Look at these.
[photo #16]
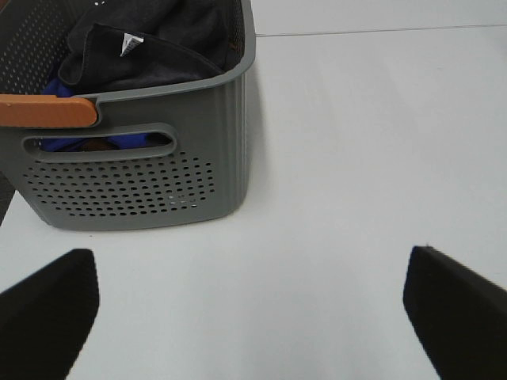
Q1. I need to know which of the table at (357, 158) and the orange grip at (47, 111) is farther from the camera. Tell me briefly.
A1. The table is further.

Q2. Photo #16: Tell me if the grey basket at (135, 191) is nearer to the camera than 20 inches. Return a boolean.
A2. True

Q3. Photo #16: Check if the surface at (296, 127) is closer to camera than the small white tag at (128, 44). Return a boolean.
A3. False

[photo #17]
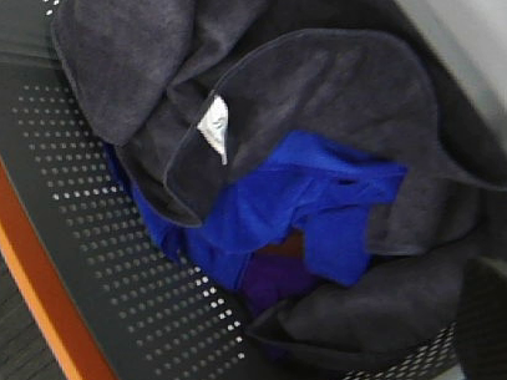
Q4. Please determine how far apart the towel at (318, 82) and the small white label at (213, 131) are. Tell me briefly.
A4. It's about 3.1 inches.

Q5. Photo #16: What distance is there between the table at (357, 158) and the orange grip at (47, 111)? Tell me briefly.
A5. Around 13.8 inches.

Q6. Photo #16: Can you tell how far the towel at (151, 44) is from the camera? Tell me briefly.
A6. 18.4 inches.

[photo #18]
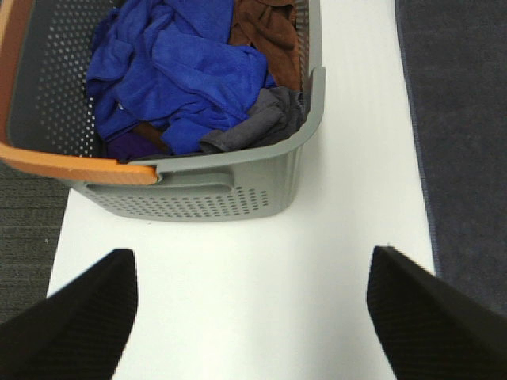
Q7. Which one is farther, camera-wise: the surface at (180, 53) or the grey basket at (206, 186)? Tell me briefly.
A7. The more distant is the surface at (180, 53).

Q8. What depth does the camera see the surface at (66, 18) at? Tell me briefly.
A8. It's 16.2 inches away.

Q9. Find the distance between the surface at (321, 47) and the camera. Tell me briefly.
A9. Its depth is about 12.1 inches.

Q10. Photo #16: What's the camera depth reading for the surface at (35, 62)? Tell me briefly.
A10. Around 18.4 inches.

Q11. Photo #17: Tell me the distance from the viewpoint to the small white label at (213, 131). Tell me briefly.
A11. Its depth is about 14.5 inches.

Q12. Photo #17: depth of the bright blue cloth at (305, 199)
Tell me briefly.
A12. Somewhere near 15.9 inches.

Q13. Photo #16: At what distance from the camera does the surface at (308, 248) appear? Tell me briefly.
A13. I'd say 16.0 inches.

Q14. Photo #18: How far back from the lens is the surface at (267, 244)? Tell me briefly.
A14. Somewhere near 16.9 inches.

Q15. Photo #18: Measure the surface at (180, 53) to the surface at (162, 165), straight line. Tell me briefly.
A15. They're about 8.5 inches apart.

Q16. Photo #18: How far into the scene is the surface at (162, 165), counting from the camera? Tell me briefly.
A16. The camera is 10.4 inches from the surface at (162, 165).

